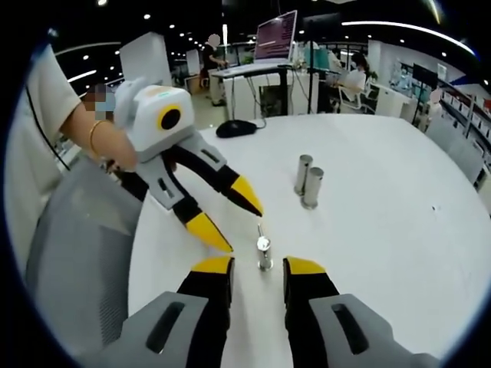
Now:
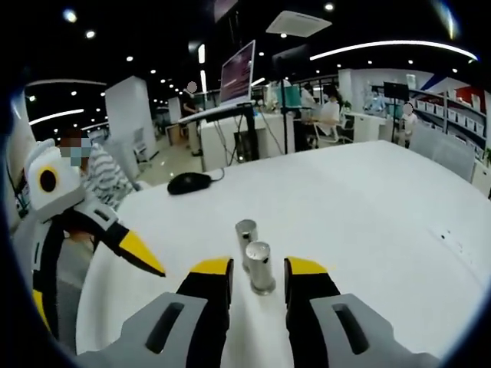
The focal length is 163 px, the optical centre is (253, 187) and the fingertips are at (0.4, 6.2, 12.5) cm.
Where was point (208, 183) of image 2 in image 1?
[254, 130]
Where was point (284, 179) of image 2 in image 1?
[316, 135]
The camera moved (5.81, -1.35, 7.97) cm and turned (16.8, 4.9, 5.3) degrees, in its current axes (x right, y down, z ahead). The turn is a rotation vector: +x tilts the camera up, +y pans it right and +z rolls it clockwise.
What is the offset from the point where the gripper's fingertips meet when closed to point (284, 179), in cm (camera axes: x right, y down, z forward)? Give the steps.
In image 1: (316, 135)
Lens distortion: too large to triangulate
Depth ~ 36.2 cm
Right of the camera = (x - centre x) * depth / focal length = (284 - 253) * 36.2 / 163 = 6.9 cm
Down from the camera = (y - centre y) * depth / focal length = (179 - 187) * 36.2 / 163 = -1.8 cm
From the fingertips = (right, down, depth) - fingertips = (6.9, -1.8, 36.2) - (0.4, 6.2, 12.5) = (6.5, -8.0, 23.7) cm
Between the fingers? no
